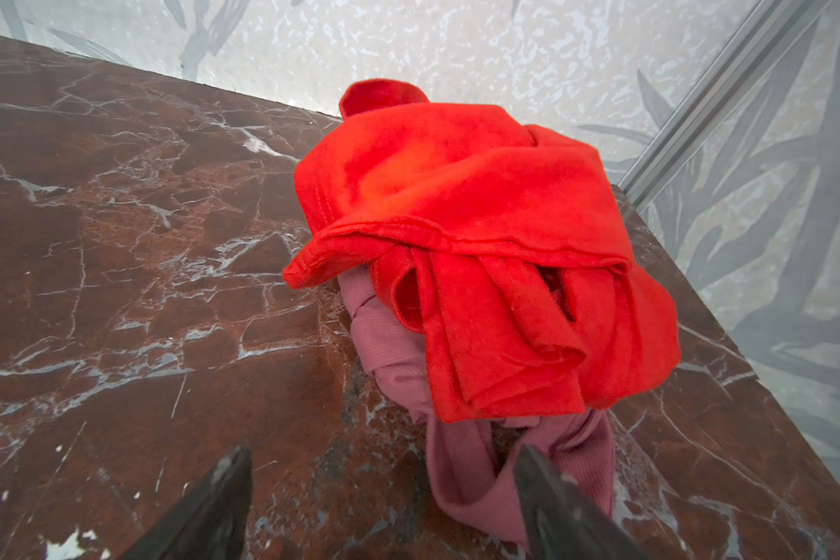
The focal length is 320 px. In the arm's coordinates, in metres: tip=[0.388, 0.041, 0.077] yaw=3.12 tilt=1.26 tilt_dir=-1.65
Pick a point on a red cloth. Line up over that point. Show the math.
Red cloth: pixel (469, 203)
Where the gripper would land: (348, 516)
Gap right in the image ≈ 0.040 m
Gap up in the image ≈ 0.096 m
Image right, in the arm's axes = (cos(yaw), sin(yaw)) = (cos(3.12), sin(3.12)) = (-1.000, 0.022)
Image up, in the arm's axes = (-sin(yaw), cos(yaw)) = (-0.022, -1.000)
Move = gap right · image right + gap up · image up = 0.040 · (-1.000, 0.022) + 0.096 · (-0.022, -1.000) = (-0.042, -0.095) m
Goal = tip + move = (0.388, 0.041) + (-0.042, -0.095) = (0.346, -0.054) m
Length of the move = √((-0.042)² + (-0.095)²) = 0.104 m
Lined up to begin with (within 0.02 m)? 0.104 ≥ 0.02, so no
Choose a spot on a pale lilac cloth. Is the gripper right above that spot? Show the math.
Pale lilac cloth: pixel (473, 489)
Where the gripper would land: (348, 516)
Gap right in the image ≈ 0.053 m
Gap up in the image ≈ 0.007 m
Image right, in the arm's axes = (cos(yaw), sin(yaw)) = (cos(3.12), sin(3.12)) = (-1.000, 0.022)
Image up, in the arm's axes = (-sin(yaw), cos(yaw)) = (-0.022, -1.000)
Move = gap right · image right + gap up · image up = 0.053 · (-1.000, 0.022) + 0.007 · (-0.022, -1.000) = (-0.053, -0.006) m
Goal = tip + move = (0.388, 0.041) + (-0.053, -0.006) = (0.335, 0.035) m
Length of the move = √((-0.053)² + (-0.006)²) = 0.053 m
Lined up (within 0.02 m)? 0.053 ≥ 0.02, so no
